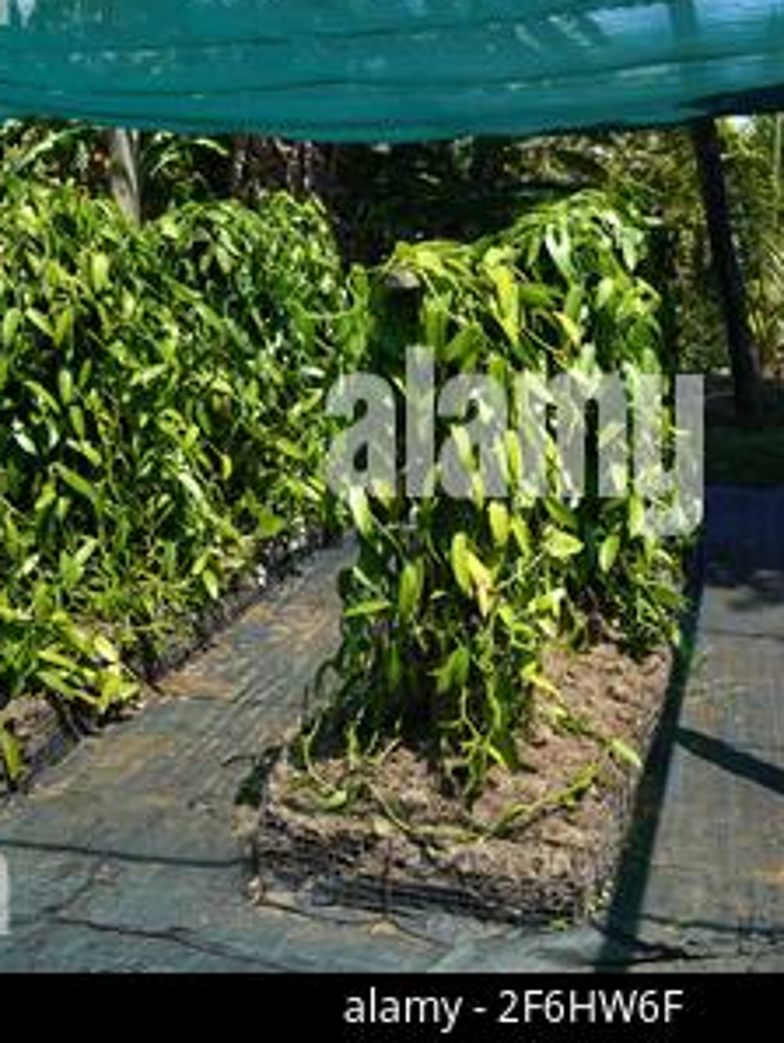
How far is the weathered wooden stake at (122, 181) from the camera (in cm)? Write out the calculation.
Edges: (122, 128), (128, 220)
Physical span: about 31.2 cm
Apparent span = sqrt((128 - 122)^2 + (220 - 128)^2) = 92 px
Focal length: about 1310 px
Depth = focal length * physical span / apparent span = 1310 * 31.2 / 92 = 444.3 cm
